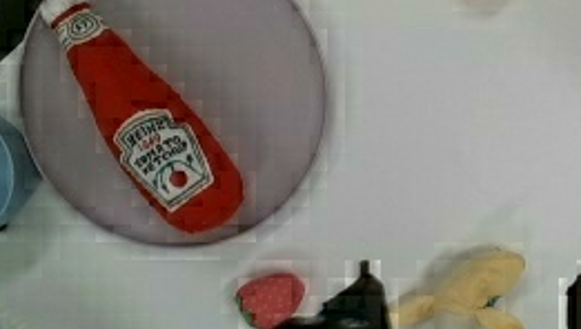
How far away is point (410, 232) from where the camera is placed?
1.837ft

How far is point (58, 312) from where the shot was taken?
1.874ft

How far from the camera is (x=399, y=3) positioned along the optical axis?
568 mm

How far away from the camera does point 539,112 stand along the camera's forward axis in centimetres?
55.8

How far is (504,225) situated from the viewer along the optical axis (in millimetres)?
555

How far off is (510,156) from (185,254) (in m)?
0.280

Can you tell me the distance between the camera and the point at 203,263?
1.858 ft

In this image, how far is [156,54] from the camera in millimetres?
570

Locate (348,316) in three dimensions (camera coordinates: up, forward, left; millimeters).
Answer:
(-30, 132, -11)

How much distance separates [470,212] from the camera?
557 millimetres

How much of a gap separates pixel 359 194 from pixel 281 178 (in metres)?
0.066

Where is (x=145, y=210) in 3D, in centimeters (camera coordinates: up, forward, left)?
(-3.6, 55.0, 11.3)

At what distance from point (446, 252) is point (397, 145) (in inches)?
3.84

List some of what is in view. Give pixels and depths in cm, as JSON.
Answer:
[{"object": "banana", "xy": [466, 296], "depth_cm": 53.7}]

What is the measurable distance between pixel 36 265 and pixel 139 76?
0.607 feet
